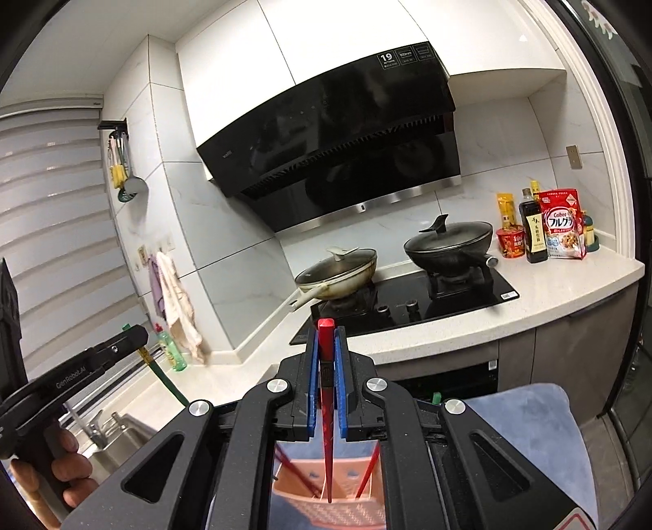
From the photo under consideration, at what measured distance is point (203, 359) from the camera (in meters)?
0.847

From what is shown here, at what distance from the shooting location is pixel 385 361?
631 mm

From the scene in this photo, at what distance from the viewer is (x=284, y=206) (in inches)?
41.77

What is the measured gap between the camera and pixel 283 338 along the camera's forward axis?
913mm

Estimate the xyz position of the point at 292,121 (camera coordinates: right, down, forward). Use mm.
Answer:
(-113, -486, 697)

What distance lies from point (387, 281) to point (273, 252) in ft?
1.811

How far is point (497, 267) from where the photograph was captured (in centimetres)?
79.7

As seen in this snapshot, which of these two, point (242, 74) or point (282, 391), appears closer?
point (282, 391)

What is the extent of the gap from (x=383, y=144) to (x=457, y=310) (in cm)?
62.0

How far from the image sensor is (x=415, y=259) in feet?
2.591

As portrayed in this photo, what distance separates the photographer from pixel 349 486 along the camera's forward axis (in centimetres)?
27.4

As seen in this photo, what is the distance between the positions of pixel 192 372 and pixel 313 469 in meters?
0.772

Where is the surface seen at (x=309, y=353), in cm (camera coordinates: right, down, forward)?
(-0.7, 3.1, 9.6)

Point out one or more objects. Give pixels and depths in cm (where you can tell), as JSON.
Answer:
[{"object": "red instant-noodle cup", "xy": [509, 240], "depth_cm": 79.2}, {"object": "red chopstick", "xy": [328, 407]}, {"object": "blue cloth", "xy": [541, 424]}, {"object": "pink utensil basket", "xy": [326, 505]}]

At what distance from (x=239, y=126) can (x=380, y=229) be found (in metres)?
0.733

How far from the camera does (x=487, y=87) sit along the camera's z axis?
58.8 cm

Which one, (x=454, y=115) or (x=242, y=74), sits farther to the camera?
(x=454, y=115)

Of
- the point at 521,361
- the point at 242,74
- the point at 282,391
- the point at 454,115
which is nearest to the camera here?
the point at 282,391
